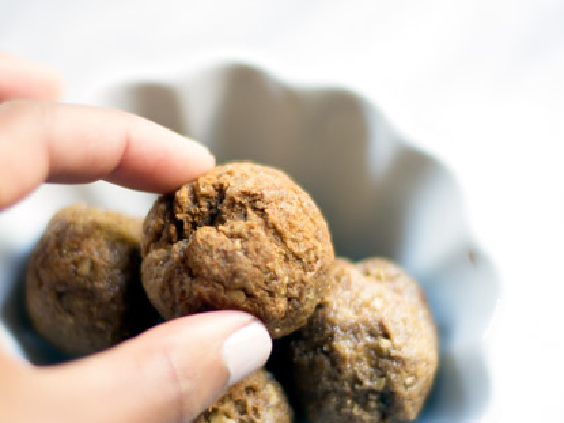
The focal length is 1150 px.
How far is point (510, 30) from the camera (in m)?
0.341
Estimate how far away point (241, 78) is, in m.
0.279
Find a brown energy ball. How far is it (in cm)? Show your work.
Pixel: (238, 248)
Endpoints: (143, 240), (332, 255)
Apparent span = √((332 - 143)² + (255 - 240)²) = 190 px
True span ≈ 4.0 cm
Depth = focal length × true span / apparent span = 1150 × 4.0 / 190 = 24.2 cm
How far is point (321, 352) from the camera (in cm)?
26.1
